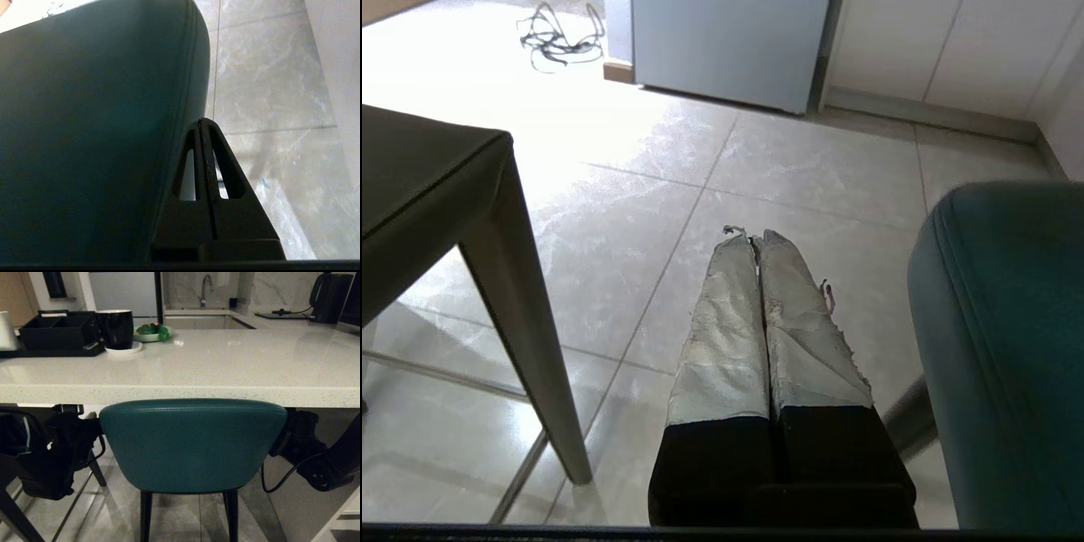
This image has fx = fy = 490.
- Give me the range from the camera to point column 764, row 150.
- 146.1 centimeters
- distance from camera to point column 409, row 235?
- 25.1 centimeters
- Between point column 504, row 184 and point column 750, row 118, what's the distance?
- 137.0 centimeters
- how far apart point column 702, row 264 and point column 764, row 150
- 53.8 centimeters
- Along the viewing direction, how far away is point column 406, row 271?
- 25.4 centimeters
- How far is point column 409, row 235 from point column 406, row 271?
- 2.0 centimeters
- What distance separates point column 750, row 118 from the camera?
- 159.7 centimeters
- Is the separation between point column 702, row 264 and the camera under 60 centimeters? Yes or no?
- No
